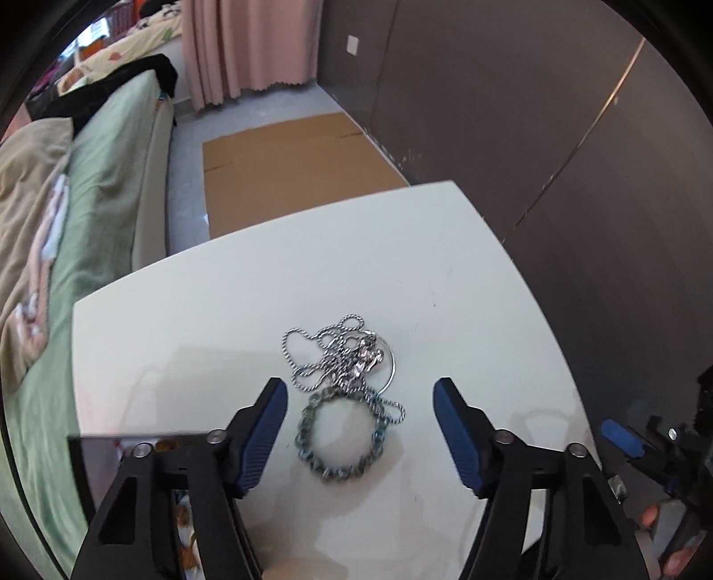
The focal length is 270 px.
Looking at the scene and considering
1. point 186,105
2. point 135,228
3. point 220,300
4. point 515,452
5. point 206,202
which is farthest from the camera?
point 186,105

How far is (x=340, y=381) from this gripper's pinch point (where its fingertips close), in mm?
57

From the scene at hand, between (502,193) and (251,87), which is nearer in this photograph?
(502,193)

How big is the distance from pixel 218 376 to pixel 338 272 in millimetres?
123

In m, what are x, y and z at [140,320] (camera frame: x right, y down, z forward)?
(-0.185, 0.008, 0.179)

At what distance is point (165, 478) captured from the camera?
57 millimetres

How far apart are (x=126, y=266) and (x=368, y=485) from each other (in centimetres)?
48.9

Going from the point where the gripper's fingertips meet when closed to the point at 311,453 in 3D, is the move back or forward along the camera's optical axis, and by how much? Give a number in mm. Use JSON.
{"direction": "forward", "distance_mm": 31}

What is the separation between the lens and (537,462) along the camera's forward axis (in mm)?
64

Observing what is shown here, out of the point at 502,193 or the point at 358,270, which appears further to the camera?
the point at 502,193

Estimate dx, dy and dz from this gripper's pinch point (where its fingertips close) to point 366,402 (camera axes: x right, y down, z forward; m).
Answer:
(0.006, 0.029, 0.051)

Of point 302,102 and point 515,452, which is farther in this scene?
point 302,102

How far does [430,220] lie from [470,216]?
1.96 inches

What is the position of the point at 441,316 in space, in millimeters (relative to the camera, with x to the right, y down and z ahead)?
(67, 5, 214)

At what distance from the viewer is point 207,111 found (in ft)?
3.376

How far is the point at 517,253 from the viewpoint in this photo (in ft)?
1.960

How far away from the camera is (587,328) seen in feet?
1.487

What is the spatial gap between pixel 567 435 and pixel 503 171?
0.594 metres

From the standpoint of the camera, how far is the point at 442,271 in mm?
230

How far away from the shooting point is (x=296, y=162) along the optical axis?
2.937 ft

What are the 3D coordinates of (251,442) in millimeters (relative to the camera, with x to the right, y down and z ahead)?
(-34, 42, 75)

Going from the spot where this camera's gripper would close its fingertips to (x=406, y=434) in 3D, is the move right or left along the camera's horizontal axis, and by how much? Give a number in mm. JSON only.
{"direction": "right", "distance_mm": 33}

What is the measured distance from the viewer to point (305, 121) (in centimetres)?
102.6

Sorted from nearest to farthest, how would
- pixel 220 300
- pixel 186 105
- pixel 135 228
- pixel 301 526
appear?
pixel 301 526 → pixel 220 300 → pixel 135 228 → pixel 186 105

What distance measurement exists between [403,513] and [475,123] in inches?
30.46

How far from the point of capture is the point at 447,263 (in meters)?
0.234

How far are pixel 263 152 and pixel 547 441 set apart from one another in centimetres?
116.6
